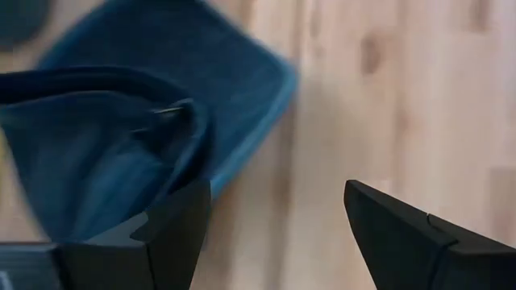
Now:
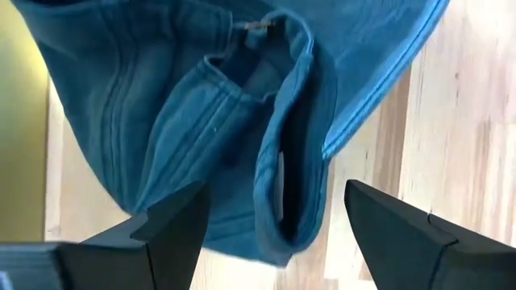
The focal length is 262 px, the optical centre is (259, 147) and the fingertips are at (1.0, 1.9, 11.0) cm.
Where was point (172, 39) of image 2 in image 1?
[102, 119]
